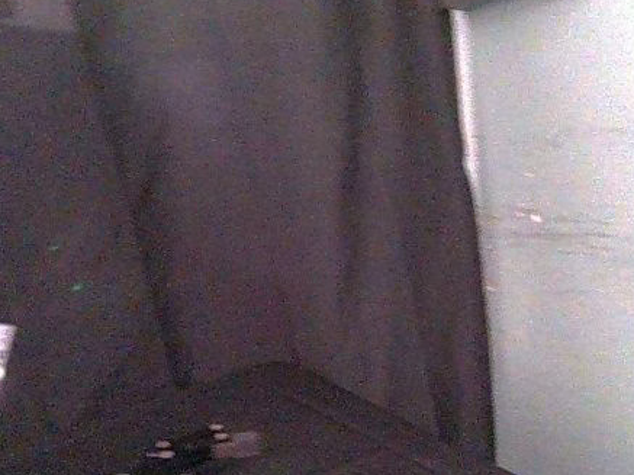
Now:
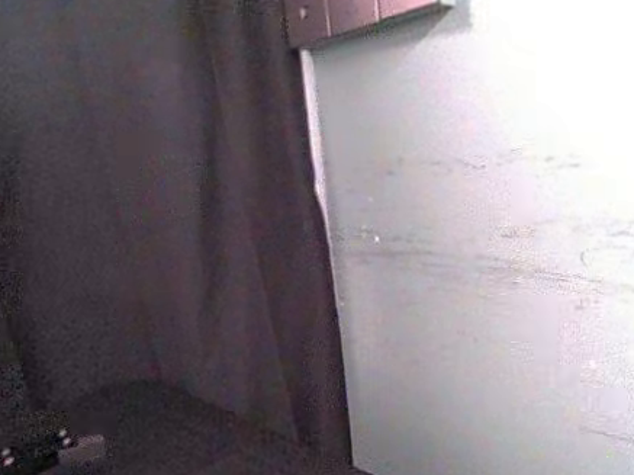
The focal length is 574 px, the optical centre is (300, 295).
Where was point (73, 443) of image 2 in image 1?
[227, 439]
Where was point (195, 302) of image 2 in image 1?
[334, 286]
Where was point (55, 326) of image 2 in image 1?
[198, 308]
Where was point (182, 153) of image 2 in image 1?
[323, 130]
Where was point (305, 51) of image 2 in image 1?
[459, 11]
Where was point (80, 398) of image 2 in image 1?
[220, 380]
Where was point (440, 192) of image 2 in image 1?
[619, 165]
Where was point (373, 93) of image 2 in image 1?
[538, 54]
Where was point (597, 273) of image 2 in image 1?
out of view
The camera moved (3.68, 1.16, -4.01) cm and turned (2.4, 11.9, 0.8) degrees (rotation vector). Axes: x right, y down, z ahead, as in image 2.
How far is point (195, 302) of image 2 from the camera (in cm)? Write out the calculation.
Same point in image 1: (334, 286)
Lens distortion: small
Corrected for the turn = (334, 286) rotated by (-2.4, -11.9, -0.8) degrees = (214, 311)
Disparity in x = 214 - 195 = 19 px
Pixels from centre = 214 - 300 = -86 px
Depth = (focal length * move right - pixels from centre * move ahead) / disparity = (574 * 3.68 - (-86) * (-4.01)) / 19 = (2112.32 - 344.86) / 19 = 1767.46 / 19 = 93.0 cm
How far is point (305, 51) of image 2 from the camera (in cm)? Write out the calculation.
Same point in image 1: (459, 11)
Lens distortion: small
Corrected for the turn = (459, 11) rotated by (-2.4, -11.9, -0.8) degrees = (331, 48)
Disparity in x = 331 - 305 = 26 px
Pixels from centre = 331 - 300 = 31 px
Depth = (focal length * move right - pixels from centre * move ahead) / disparity = (574 * 3.68 - 31 * (-4.01)) / 26 = (2112.32 - (-124.31)) / 26 = 2236.63 / 26 = 86.0 cm
